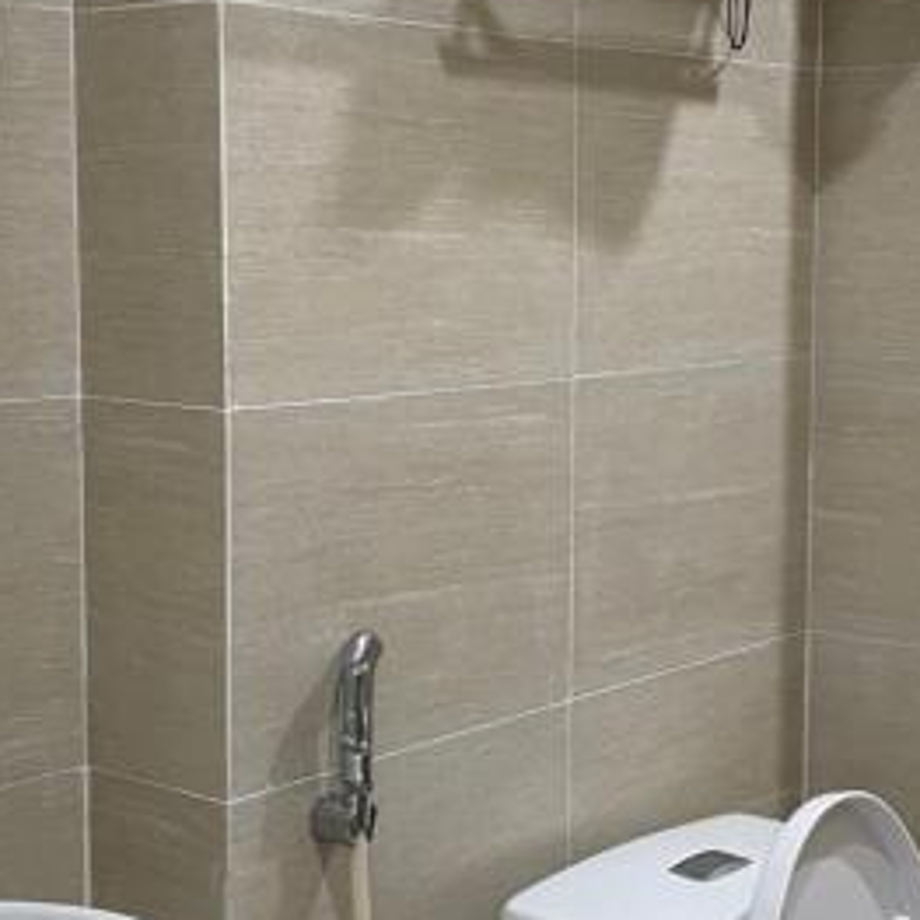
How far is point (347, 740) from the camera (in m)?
1.77
